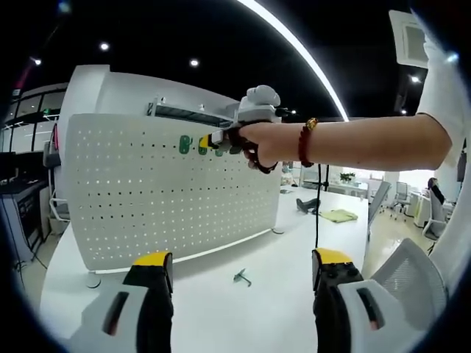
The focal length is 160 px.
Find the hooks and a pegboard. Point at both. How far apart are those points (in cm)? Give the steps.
Hooks: pixel (185, 143), depth ≈ 35.1 cm
Pegboard: pixel (147, 198), depth ≈ 30.5 cm
Gap in the image plane ≈ 15.1 cm
Depth gap = 35.1 − 30.5 = 4.6 cm
Distance = √(gap in the image plane² + depth gap²) = √(15.1² + 4.6²) = 15.8 cm
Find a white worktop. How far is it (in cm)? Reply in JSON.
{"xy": [294, 243], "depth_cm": 52.7}
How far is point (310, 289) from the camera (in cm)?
27.8
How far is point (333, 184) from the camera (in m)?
3.000
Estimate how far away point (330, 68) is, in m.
2.063
